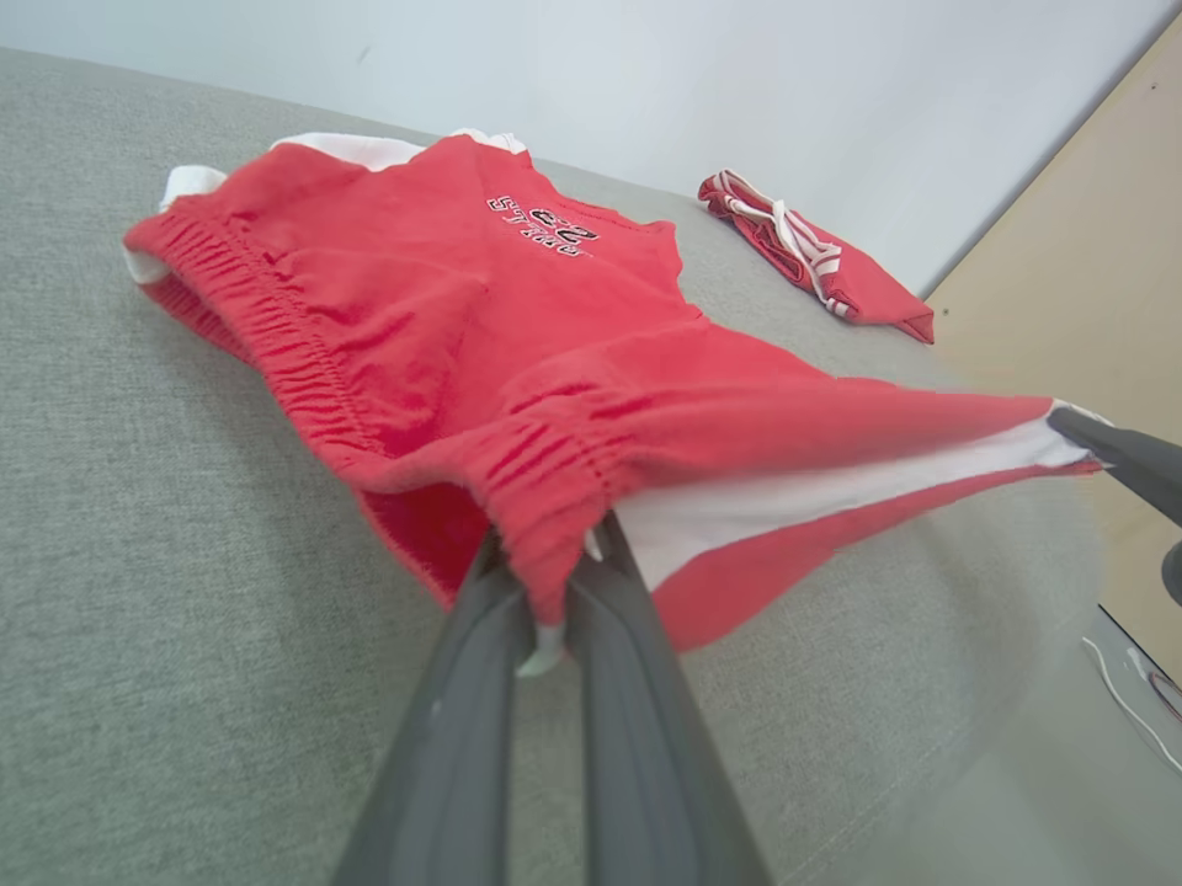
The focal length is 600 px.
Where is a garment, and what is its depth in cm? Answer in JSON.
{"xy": [829, 268], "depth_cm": 46.4}
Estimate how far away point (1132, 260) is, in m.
0.975
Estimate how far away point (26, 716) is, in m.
0.115
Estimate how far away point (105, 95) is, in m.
0.266
